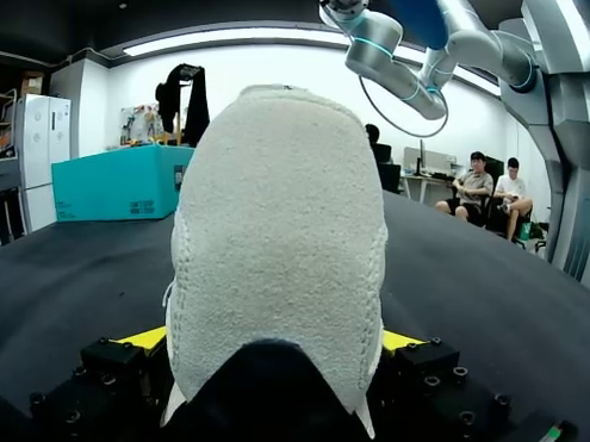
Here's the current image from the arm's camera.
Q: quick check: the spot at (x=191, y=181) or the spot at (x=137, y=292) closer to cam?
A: the spot at (x=191, y=181)
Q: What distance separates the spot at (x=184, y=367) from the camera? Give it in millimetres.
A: 54 mm
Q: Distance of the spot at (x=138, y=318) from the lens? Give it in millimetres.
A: 146 mm
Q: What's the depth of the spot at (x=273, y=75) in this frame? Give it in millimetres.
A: 2895 mm
